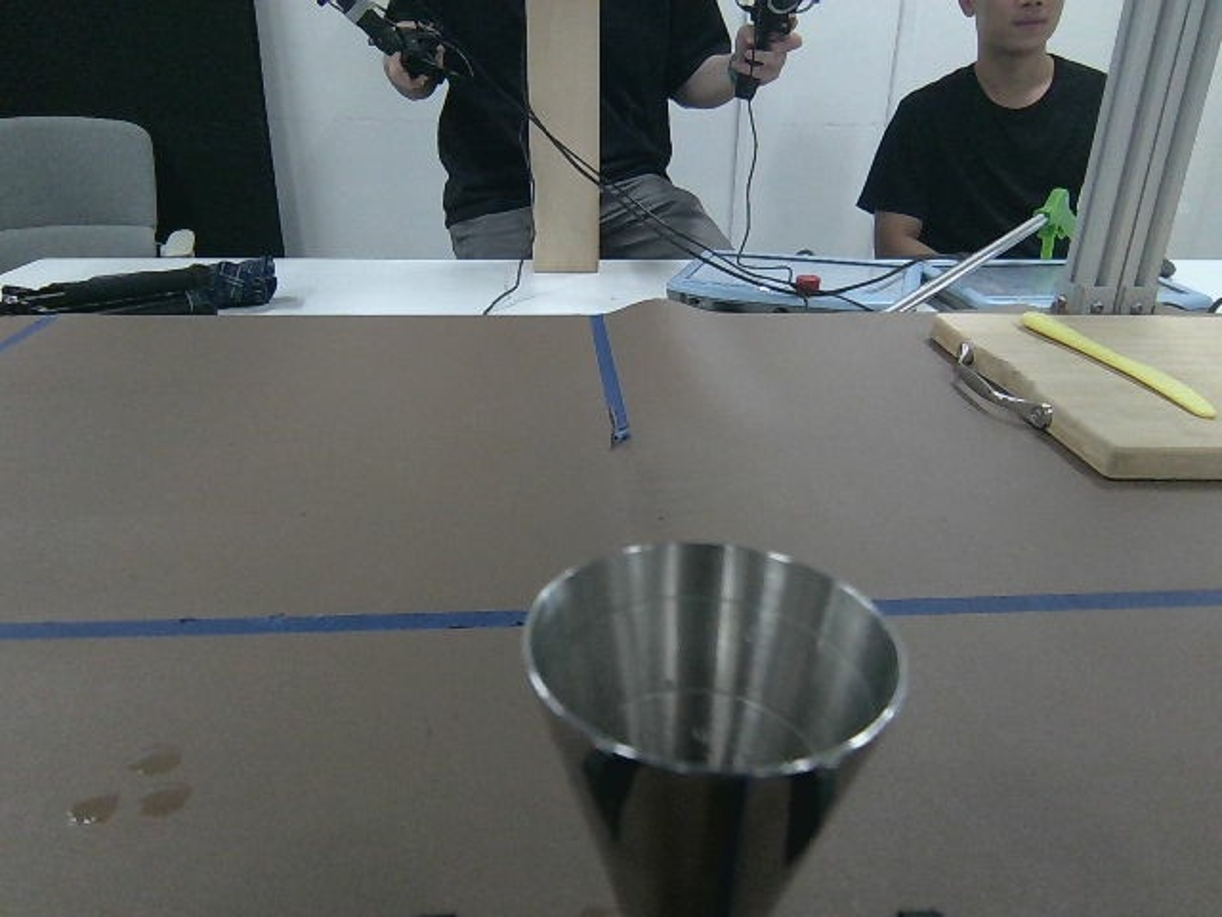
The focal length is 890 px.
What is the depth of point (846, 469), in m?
0.440
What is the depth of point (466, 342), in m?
0.620
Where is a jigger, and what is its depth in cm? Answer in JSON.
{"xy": [718, 682], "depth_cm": 14.1}
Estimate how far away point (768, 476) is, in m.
0.432
